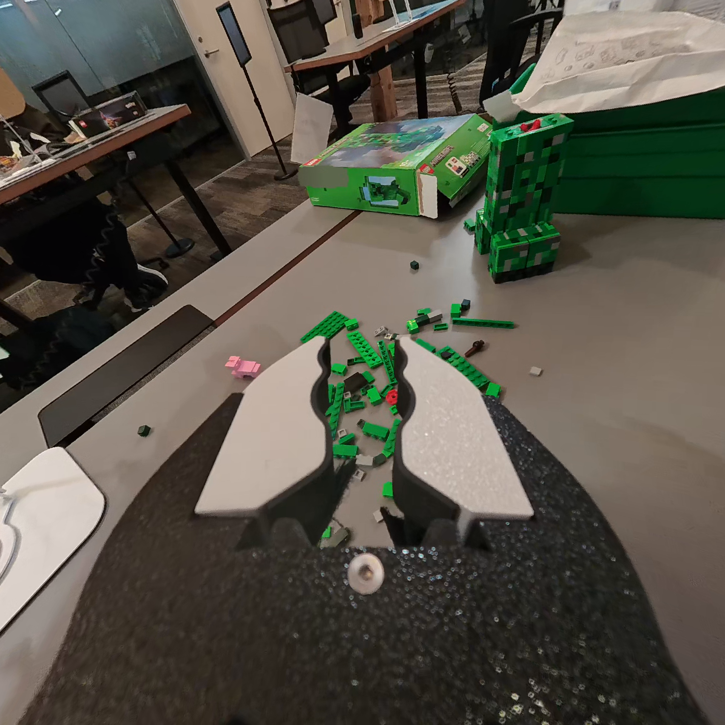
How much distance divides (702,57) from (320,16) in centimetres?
371.4

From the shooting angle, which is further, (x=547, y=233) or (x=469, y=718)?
(x=547, y=233)

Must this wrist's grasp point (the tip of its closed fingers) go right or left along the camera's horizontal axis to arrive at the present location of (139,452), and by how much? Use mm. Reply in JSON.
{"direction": "left", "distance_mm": 255}

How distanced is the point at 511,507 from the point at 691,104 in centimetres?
47.0

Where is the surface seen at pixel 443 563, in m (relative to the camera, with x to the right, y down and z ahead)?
(0.014, 0.034, 0.051)

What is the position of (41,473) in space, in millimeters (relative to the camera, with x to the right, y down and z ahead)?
(-374, 129, 354)

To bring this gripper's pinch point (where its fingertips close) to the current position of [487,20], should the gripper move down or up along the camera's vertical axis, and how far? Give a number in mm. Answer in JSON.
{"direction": "up", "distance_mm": 1639}

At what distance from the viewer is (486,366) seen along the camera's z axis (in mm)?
310

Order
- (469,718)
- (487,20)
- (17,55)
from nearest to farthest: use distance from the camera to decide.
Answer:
1. (469,718)
2. (487,20)
3. (17,55)

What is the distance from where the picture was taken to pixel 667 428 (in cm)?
23.8

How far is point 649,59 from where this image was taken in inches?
10.97

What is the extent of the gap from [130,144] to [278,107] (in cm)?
327.8

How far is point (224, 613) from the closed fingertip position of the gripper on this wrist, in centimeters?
11.1

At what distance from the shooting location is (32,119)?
141.9cm

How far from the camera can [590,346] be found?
29.7 cm

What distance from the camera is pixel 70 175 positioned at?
1.213 metres

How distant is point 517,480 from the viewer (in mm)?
69

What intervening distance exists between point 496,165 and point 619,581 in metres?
0.366

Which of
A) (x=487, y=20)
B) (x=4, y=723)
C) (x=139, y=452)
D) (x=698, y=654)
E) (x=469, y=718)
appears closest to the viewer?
(x=469, y=718)

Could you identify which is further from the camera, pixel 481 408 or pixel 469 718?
pixel 481 408

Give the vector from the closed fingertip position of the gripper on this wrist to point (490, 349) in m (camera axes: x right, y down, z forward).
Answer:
(0.135, -0.004, 0.178)

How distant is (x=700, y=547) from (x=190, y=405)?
466mm

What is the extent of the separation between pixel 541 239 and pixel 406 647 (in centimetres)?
39.4

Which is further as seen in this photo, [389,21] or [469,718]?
[389,21]

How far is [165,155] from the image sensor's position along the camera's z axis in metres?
1.347

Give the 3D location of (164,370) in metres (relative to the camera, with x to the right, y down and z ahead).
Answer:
(-0.277, 0.012, 0.426)

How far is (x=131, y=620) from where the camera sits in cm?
4.7
